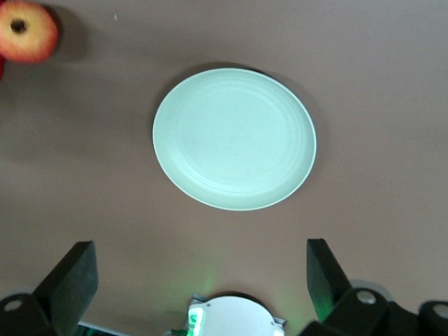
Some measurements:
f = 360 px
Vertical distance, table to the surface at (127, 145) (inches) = 0
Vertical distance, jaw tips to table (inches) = 13
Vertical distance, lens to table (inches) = 17
